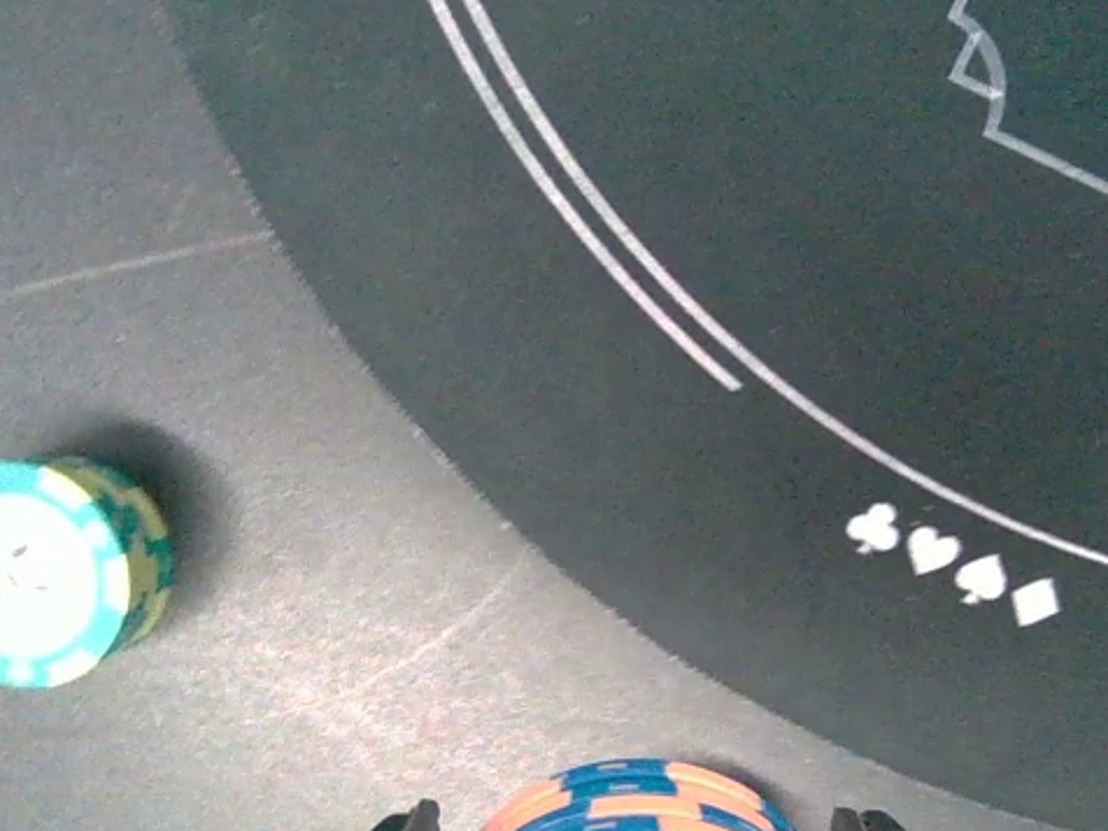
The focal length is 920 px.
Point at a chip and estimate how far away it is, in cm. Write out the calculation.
Location: (38, 569)
Edge pixels: (34, 463), (41, 688)
Span in the image = sqrt((41 - 34)**2 + (688 - 463)**2) = 225 px
Real span ~ 3.9 cm
Distance = focal length * real span / span in the image = 920 * 3.9 / 225 = 15.9 cm
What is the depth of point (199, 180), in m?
0.16
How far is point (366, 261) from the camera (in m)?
0.16
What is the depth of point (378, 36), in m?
0.16
